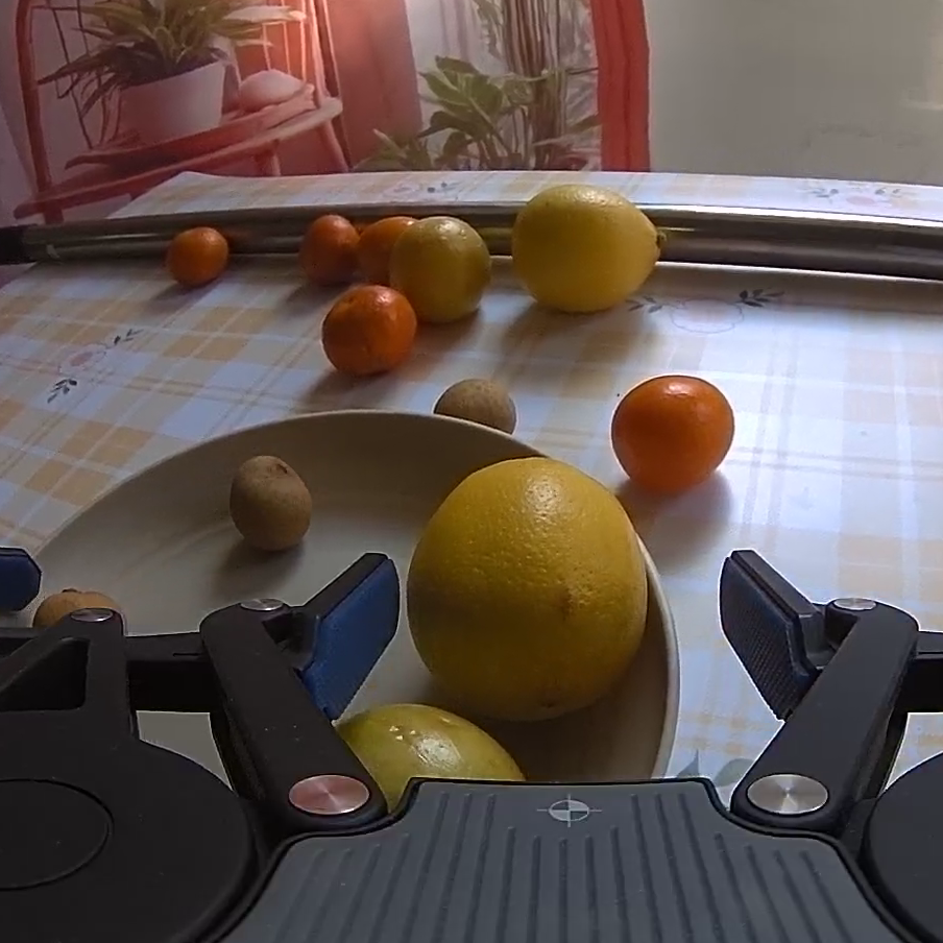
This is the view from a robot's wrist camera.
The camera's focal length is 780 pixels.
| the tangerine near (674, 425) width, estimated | 4 cm. |
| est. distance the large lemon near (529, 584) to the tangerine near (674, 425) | 9 cm. |
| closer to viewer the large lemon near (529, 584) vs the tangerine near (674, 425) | The large lemon. |
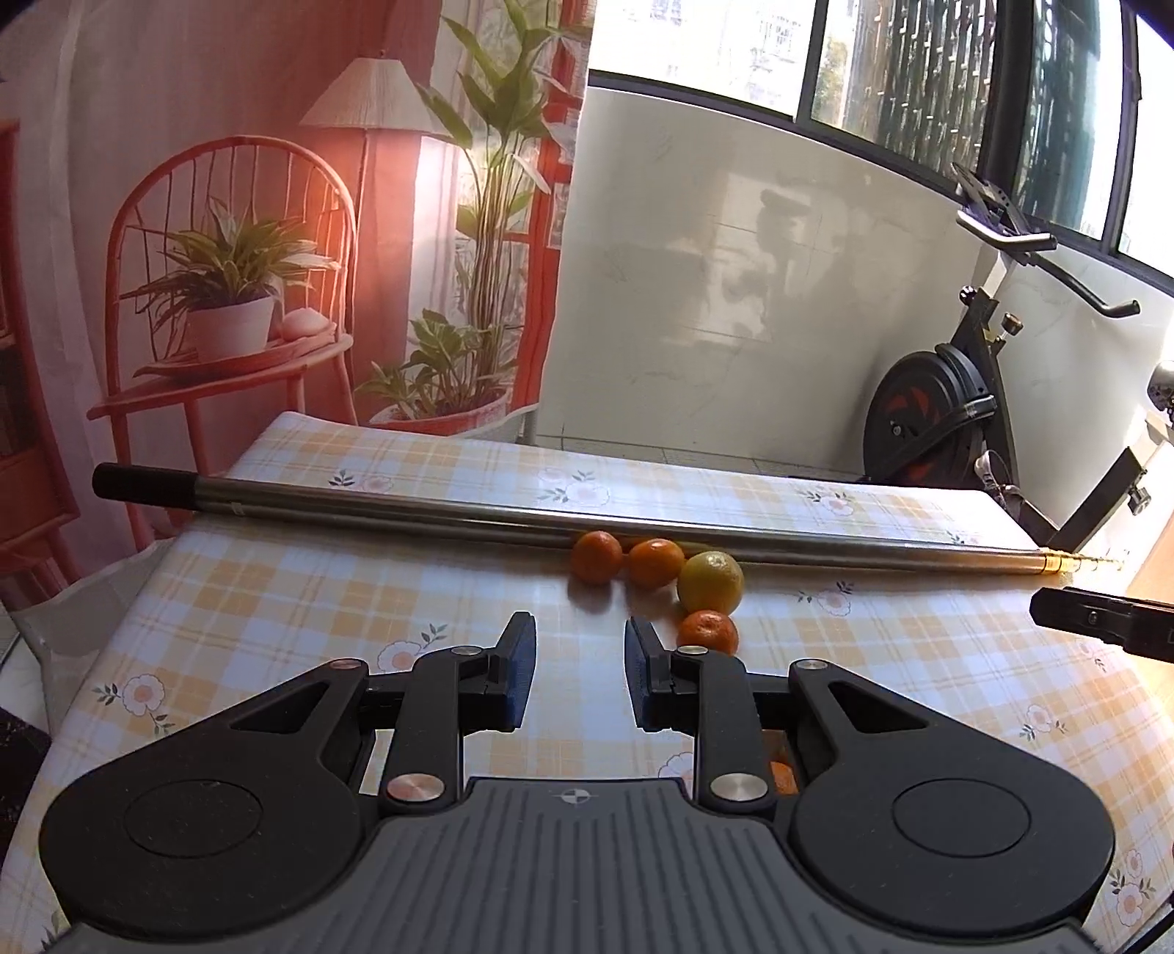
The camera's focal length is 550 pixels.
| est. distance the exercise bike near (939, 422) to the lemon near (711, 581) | 114 cm. |
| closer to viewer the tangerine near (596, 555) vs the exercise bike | The tangerine. |
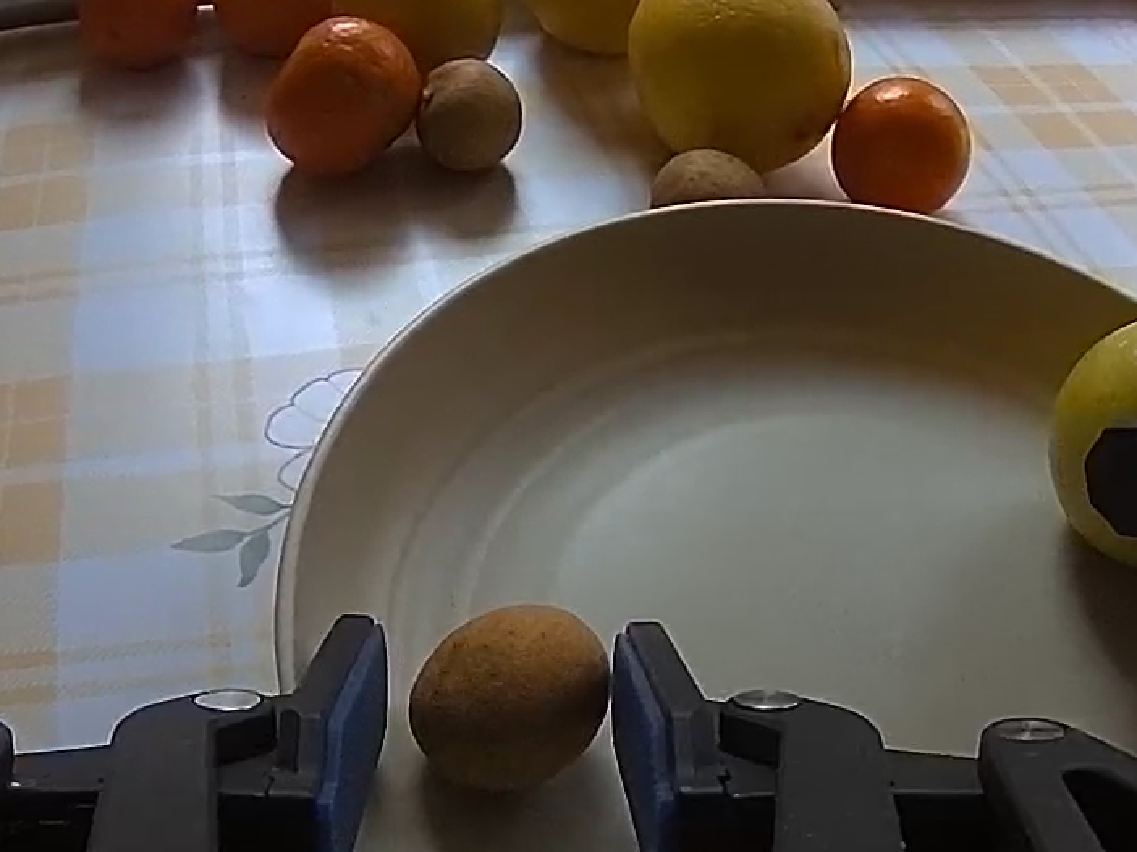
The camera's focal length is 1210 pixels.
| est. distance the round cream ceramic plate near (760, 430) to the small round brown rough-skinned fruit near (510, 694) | 10 cm. |
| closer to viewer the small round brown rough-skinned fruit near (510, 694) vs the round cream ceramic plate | The small round brown rough-skinned fruit. |
